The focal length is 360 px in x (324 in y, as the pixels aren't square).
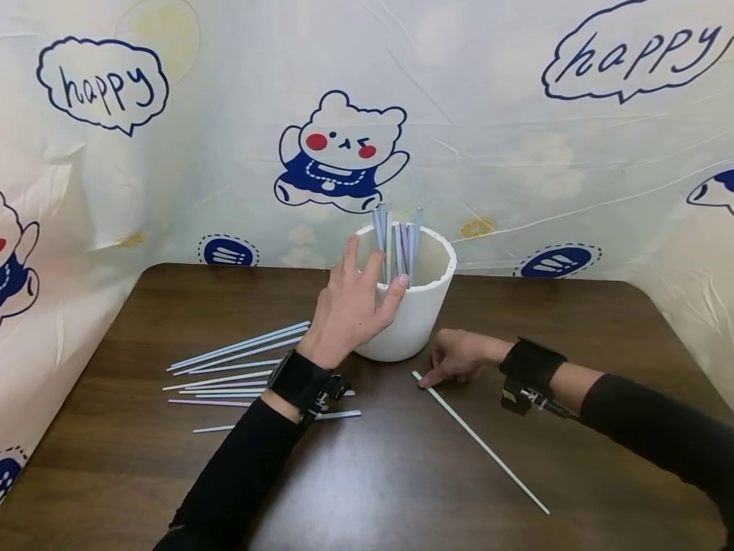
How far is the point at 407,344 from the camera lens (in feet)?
1.835

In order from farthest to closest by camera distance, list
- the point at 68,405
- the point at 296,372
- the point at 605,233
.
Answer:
1. the point at 605,233
2. the point at 68,405
3. the point at 296,372

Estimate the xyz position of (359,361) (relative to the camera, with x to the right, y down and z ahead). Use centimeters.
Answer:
(-1.4, 16.1, 60.6)

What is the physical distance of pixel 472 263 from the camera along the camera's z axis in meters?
0.713

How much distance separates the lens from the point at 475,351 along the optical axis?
1.593 feet

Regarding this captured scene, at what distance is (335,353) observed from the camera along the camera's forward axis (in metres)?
0.398

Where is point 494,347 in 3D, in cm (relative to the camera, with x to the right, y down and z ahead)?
(16.0, 10.2, 47.5)

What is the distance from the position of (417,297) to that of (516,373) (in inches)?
6.07

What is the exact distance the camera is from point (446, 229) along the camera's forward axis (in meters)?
0.656

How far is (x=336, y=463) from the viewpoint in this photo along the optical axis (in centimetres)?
49.5

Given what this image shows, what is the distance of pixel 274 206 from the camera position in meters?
0.602

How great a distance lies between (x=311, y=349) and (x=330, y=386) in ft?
0.165

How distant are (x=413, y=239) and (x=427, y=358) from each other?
224mm

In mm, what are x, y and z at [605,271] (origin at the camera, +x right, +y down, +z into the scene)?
(463, -8, 762)

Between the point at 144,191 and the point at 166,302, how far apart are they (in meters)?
0.262

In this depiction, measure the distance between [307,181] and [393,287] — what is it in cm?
25.0

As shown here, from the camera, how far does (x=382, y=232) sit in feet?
1.761

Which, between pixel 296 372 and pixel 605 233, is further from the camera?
pixel 605 233

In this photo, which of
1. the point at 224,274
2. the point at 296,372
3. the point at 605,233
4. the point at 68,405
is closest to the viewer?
the point at 296,372

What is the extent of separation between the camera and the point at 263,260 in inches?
28.48

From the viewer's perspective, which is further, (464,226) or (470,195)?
(464,226)

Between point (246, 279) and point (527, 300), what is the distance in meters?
0.563

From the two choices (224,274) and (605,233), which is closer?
(605,233)
